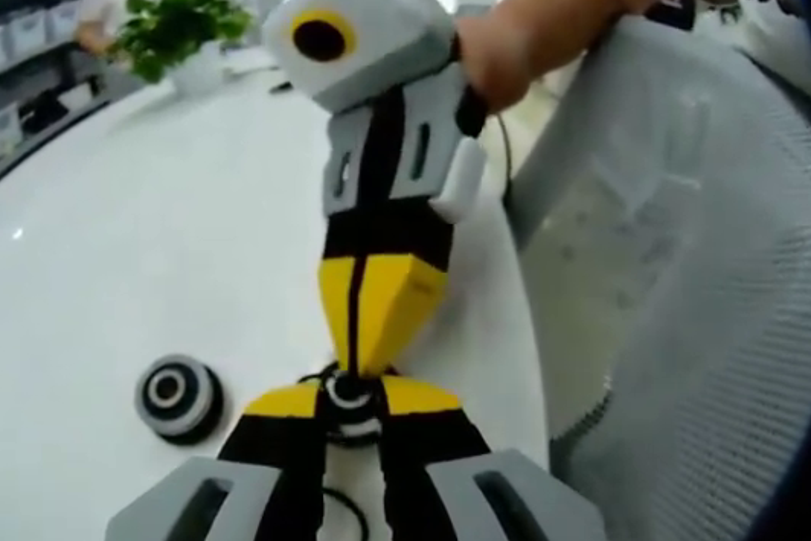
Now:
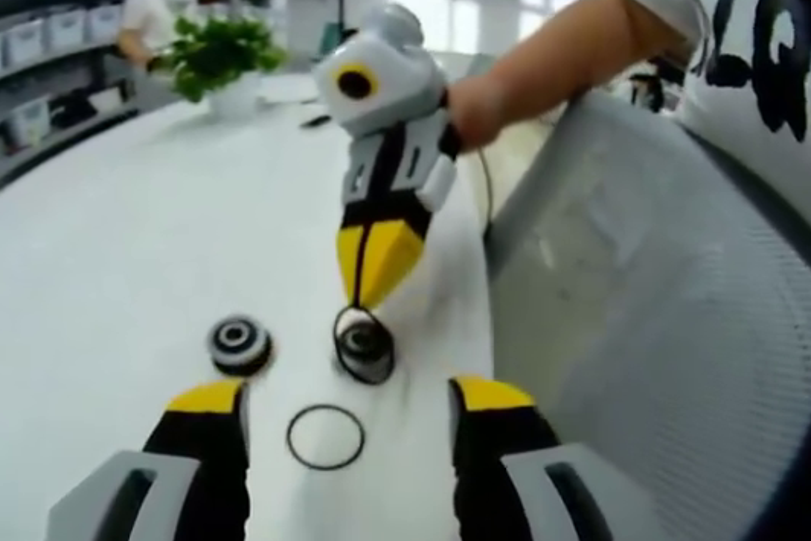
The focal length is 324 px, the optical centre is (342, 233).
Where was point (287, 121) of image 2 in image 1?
[256, 89]
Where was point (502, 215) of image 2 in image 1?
[523, 174]
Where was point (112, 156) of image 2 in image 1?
[71, 153]
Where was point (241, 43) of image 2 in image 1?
[198, 11]
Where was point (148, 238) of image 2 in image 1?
[90, 246]
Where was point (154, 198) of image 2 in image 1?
[103, 195]
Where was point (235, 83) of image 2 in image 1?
[196, 55]
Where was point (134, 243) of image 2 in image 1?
[75, 253]
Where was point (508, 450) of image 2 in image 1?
on the gripper
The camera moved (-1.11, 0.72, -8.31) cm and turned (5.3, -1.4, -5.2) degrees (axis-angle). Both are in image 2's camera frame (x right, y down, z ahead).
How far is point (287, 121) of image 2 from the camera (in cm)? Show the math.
Same point in image 1: (256, 89)
Lens distortion: too large to triangulate
Depth by eye: about 75.9 cm
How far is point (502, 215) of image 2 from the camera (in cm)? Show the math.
Same point in image 1: (523, 174)
Lens distortion: too large to triangulate
Depth by eye: about 31.8 cm
